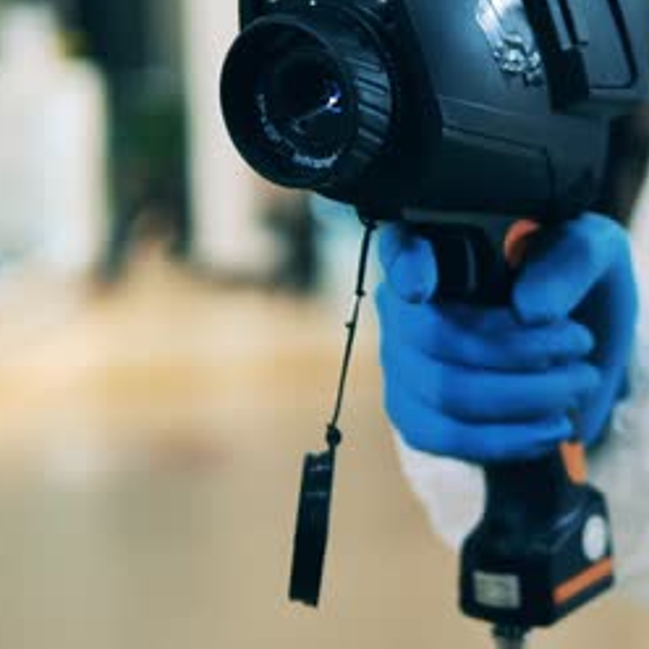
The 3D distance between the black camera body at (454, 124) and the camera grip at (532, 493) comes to 8 inches.
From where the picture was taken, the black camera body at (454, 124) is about 31 inches away.
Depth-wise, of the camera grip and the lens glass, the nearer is the lens glass.
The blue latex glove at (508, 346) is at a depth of 34 inches.
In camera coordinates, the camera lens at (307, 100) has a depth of 31 inches.
